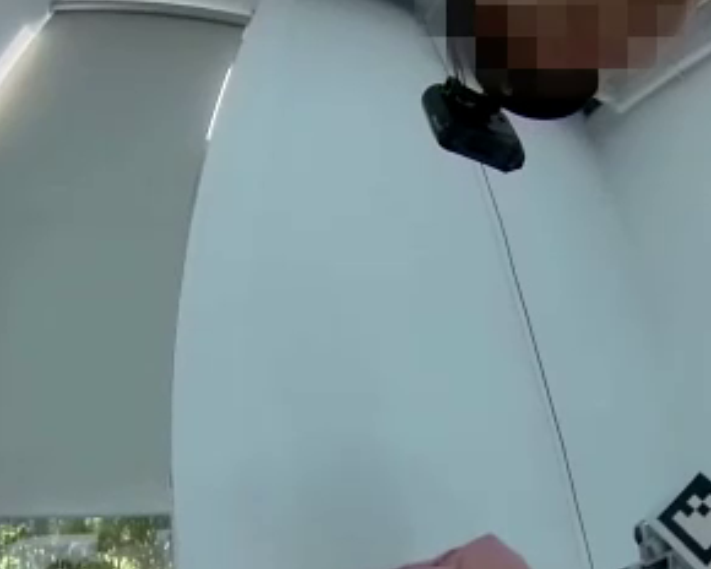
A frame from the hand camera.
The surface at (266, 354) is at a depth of 25.9 inches.
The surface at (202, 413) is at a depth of 22.4 inches.
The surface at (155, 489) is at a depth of 26.3 inches.
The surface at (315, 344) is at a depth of 27.4 inches.
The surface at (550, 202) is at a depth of 49.0 inches.
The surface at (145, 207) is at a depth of 37.6 inches.
